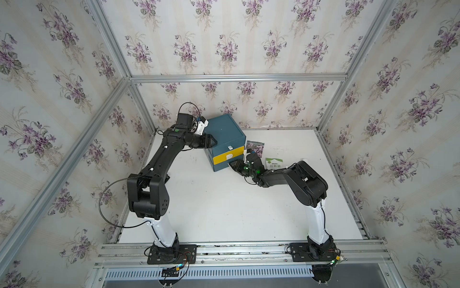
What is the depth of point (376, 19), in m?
0.767
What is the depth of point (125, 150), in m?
0.952
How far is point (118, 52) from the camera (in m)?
0.833
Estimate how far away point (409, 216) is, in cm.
68.2
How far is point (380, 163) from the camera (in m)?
0.794
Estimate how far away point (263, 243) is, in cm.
77.7
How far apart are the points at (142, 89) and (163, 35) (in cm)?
33.6
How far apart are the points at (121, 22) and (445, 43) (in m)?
1.212
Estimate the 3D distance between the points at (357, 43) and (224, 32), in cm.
65.5
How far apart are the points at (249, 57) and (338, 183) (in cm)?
84.7
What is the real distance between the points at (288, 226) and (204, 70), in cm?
90.6
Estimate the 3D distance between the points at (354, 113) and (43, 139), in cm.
132.5
